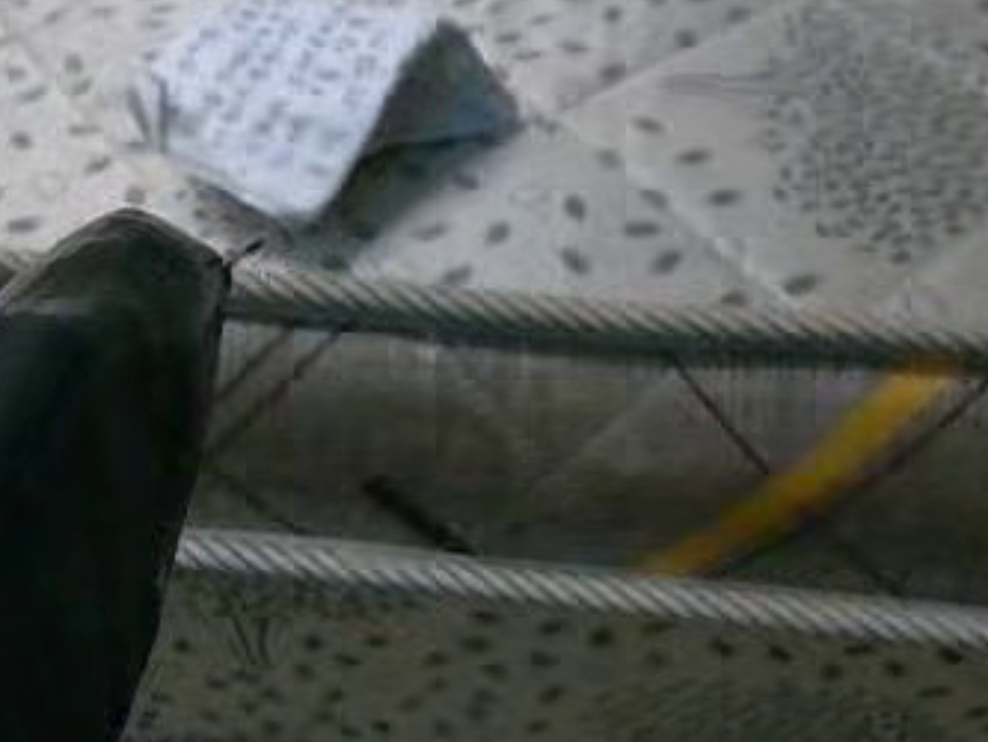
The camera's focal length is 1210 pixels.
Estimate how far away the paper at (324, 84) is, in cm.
29.5
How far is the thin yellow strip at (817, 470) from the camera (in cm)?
28.3
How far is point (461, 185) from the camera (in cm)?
30.4
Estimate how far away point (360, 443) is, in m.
0.280
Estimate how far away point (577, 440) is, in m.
0.274
